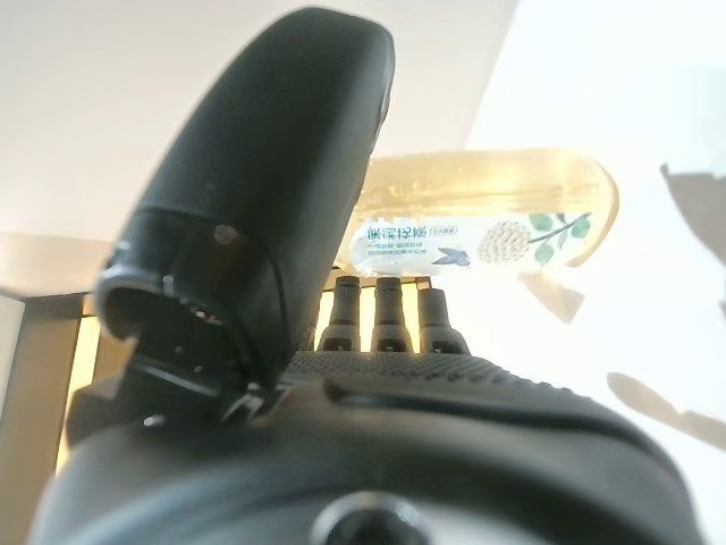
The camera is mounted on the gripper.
**Question:** If you measured straight from the spot at pixel [694, 477] to the spot at pixel [149, 156] with a ruler, what would you get? A rough figure will do.
**Answer:** Around 428 mm

**Question:** Checking: how far is the spot at pixel [149, 156] from my camera right now? A rough figure will do.
**Answer:** Around 334 mm

**Question:** What depth would a depth sensor at the camera report for the spot at pixel [694, 477]? A rough figure will do.
**Answer:** Around 135 mm

